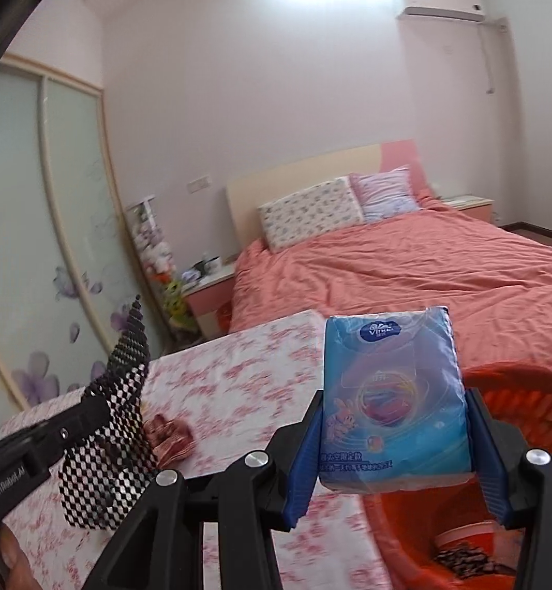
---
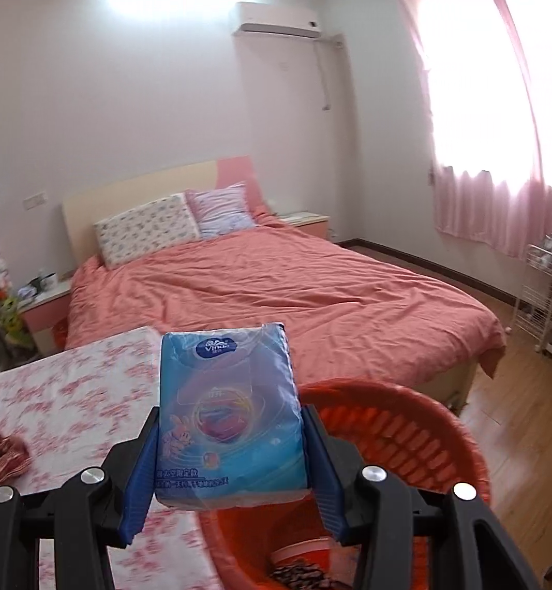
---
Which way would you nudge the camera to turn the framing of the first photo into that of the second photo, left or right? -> right
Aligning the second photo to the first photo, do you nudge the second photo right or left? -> right
